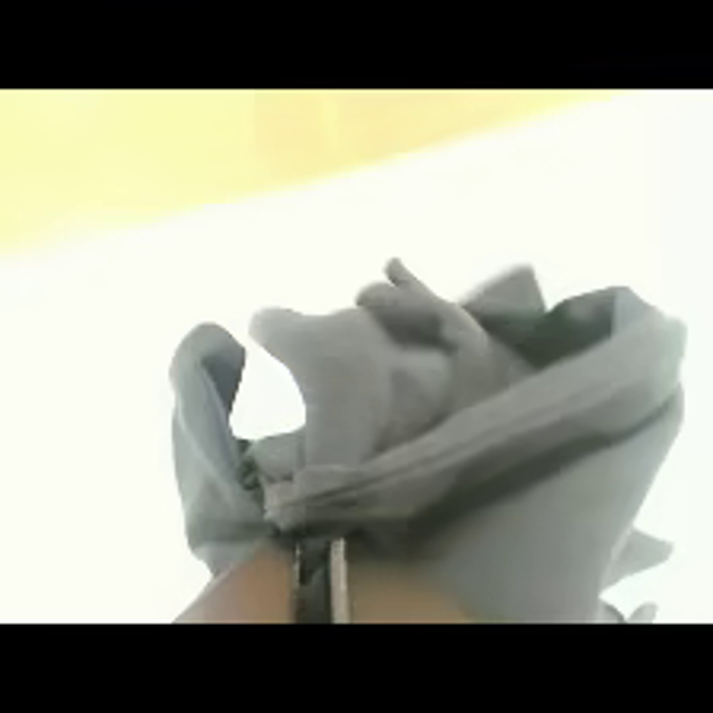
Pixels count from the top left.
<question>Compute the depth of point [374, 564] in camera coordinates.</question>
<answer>15.8cm</answer>
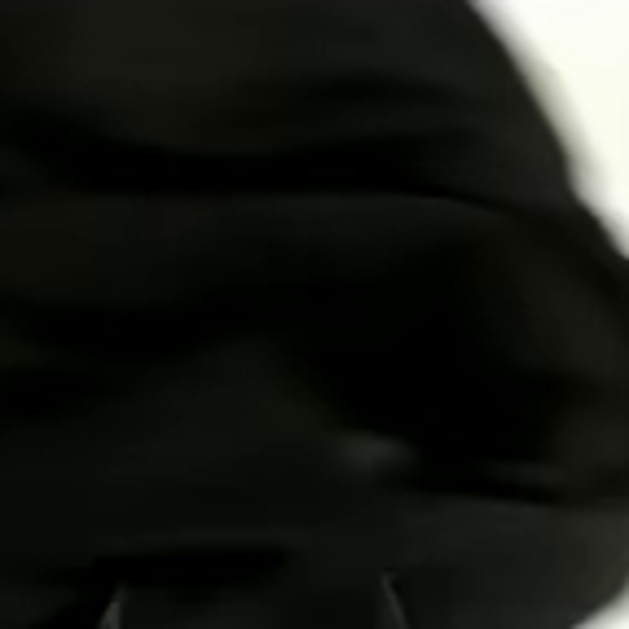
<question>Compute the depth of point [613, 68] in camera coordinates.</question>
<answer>37.7cm</answer>
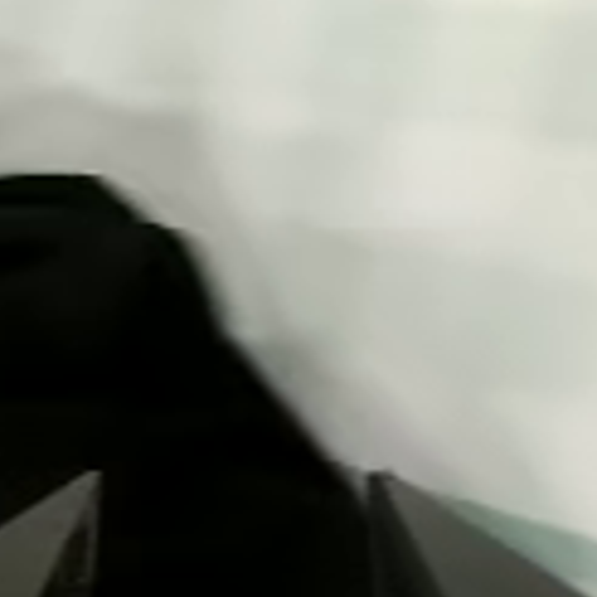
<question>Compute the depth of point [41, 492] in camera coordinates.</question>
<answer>34.8cm</answer>
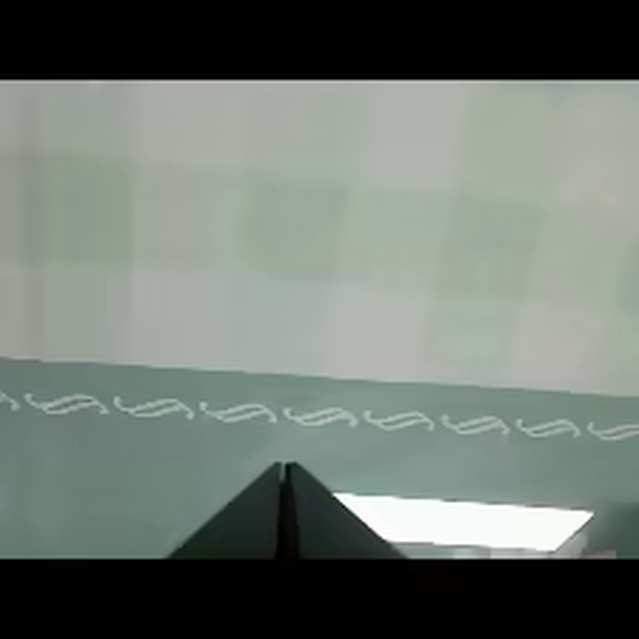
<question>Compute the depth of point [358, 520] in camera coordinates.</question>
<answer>15.0cm</answer>
